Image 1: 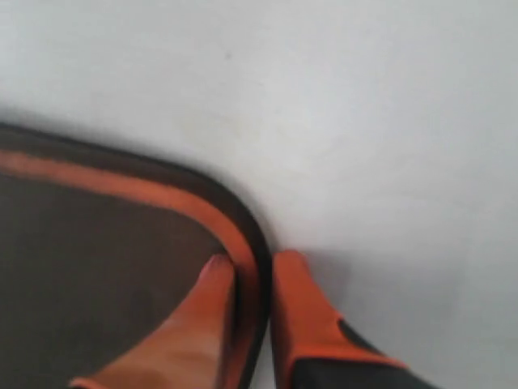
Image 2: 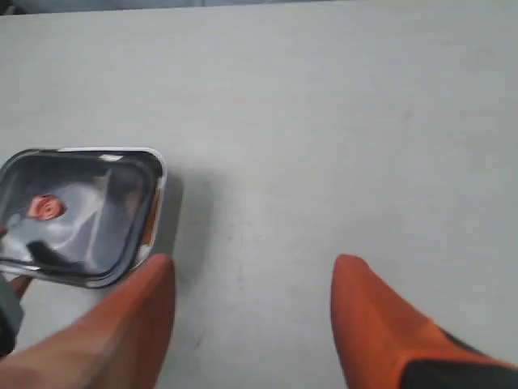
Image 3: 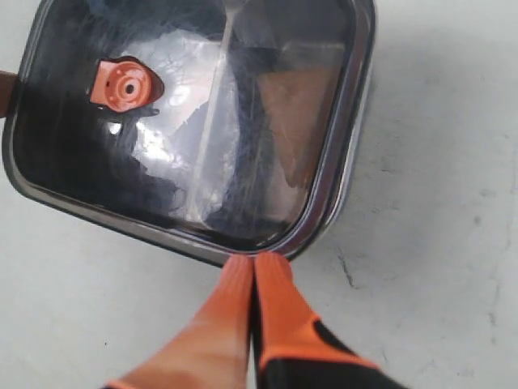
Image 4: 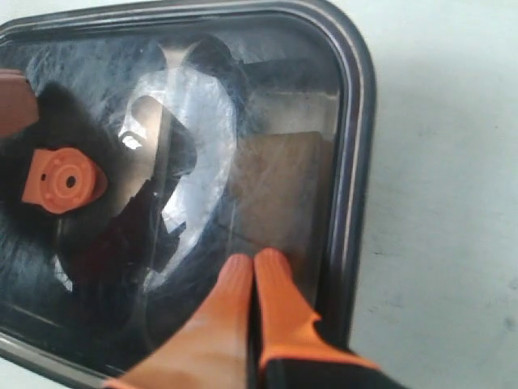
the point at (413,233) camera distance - 0.165 m
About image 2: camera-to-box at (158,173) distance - 0.447 m
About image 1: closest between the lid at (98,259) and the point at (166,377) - the point at (166,377)
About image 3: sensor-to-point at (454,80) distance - 0.222 m
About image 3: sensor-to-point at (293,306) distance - 0.087 m
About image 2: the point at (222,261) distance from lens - 0.463 m
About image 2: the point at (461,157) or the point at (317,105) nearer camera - the point at (461,157)
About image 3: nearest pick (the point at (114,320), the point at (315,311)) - the point at (315,311)
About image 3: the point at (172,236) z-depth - 0.203 m
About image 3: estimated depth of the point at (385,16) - 0.244 m
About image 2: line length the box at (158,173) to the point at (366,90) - 0.268 m
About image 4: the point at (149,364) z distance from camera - 0.065 m
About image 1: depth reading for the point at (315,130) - 0.112 m
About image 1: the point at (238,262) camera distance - 0.108 m
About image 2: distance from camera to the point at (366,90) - 0.490 m
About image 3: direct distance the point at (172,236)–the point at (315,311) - 0.101 m
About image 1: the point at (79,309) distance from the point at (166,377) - 0.069 m
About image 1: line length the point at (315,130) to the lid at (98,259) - 0.072 m
